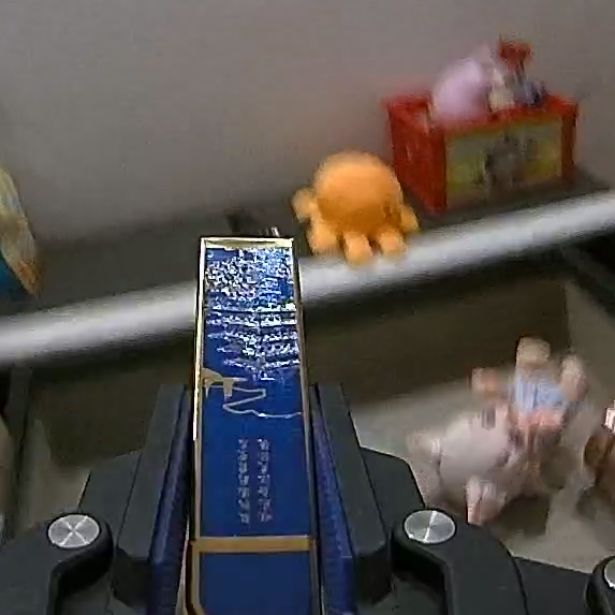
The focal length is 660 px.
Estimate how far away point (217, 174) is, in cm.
128.0
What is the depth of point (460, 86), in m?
1.118
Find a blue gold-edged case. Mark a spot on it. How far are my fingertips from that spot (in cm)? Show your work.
Where the fingertips would meet: pixel (240, 404), depth ≈ 13.1 cm
Blue gold-edged case: pixel (254, 516), depth ≈ 9.3 cm
Ahead = object depth - fingertip depth = 9.3 - 13.1 = -3.8 cm
Right of the fingertips ≈ 0.2 cm
Down from the fingertips ≈ 0.8 cm
Total distance = sqrt(ahead^2 + right^2 + down^2) = sqrt((-3.8)^2 + 0.2^2 + 0.8^2) = 3.9 cm
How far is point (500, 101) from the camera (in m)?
1.171
